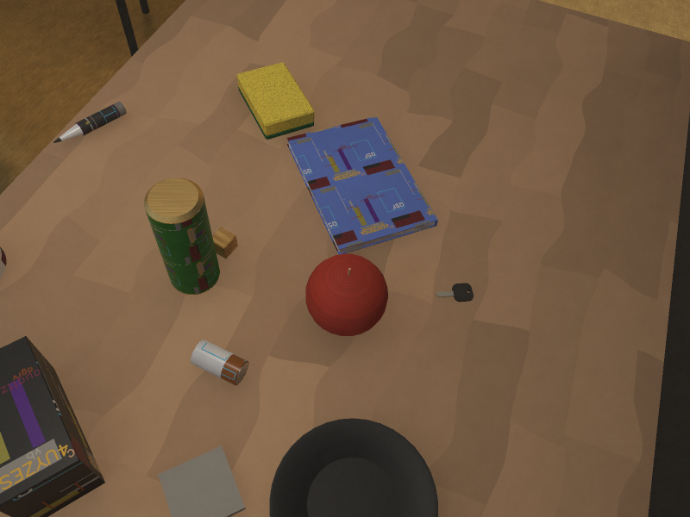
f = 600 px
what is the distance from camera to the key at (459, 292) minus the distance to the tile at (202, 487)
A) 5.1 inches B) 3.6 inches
A
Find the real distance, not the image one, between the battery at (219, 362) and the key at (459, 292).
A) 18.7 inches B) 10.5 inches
B
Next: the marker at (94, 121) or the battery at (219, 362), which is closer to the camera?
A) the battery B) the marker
A
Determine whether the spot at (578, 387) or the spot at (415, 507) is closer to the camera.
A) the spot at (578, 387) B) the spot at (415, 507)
B
